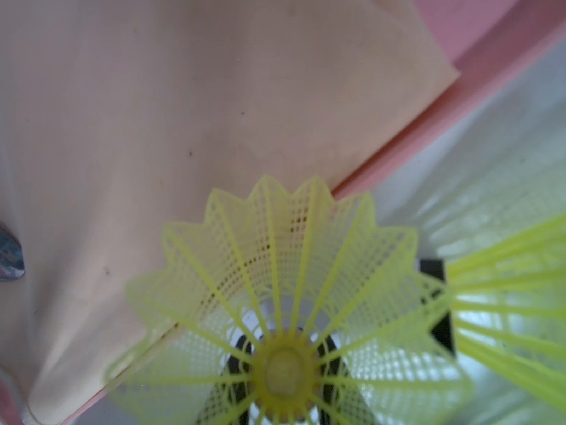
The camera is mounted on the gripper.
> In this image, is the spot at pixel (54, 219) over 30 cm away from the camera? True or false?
false
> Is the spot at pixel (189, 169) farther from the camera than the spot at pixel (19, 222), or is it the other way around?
the spot at pixel (19, 222)
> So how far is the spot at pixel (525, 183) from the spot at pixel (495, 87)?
2.8 cm
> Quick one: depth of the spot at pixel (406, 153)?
7.7 cm
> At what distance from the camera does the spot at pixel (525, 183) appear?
7.1 cm
